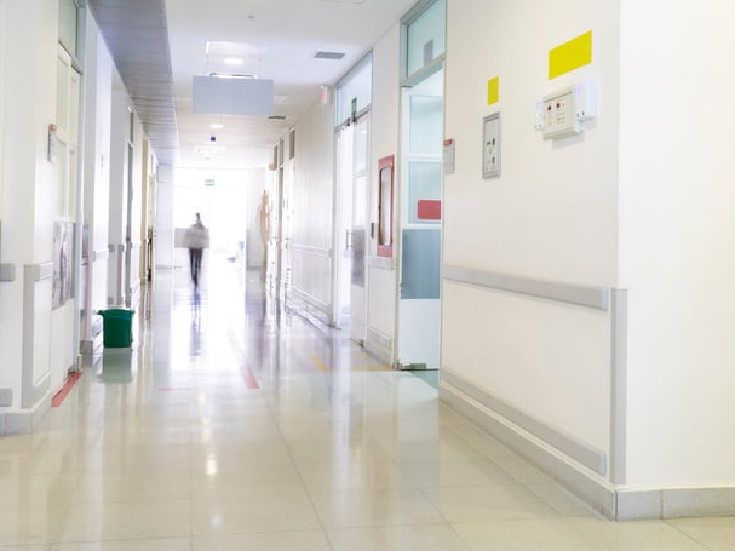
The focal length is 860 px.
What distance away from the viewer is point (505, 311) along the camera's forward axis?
17.7ft

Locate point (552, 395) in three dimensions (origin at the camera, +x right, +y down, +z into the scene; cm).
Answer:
(100, 64, 469)

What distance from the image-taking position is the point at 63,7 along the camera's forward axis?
623 cm

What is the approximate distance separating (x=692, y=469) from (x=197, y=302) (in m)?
11.6

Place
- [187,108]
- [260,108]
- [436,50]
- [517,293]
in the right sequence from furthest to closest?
[187,108] → [260,108] → [436,50] → [517,293]

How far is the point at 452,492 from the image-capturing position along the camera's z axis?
433cm

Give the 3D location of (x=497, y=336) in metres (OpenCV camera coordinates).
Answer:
(0.83, 0.38, 5.53)

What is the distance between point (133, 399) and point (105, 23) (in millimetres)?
3738

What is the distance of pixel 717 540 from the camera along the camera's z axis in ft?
12.2

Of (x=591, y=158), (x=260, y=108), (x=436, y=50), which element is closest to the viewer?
(x=591, y=158)

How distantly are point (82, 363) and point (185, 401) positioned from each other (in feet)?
6.24

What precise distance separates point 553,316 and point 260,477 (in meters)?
1.76

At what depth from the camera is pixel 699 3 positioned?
3.91m

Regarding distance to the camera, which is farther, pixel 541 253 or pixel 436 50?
pixel 436 50

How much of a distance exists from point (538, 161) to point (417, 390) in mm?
2773

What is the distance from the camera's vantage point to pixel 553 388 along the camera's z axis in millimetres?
4676

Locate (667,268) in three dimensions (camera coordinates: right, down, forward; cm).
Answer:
(139, -4, 397)

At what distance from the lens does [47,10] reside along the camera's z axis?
5.48 m

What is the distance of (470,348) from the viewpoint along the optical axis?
6044mm

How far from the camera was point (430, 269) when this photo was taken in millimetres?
8043

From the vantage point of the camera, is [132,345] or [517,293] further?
[132,345]

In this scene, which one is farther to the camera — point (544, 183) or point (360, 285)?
point (360, 285)

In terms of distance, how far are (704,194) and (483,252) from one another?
2.01m
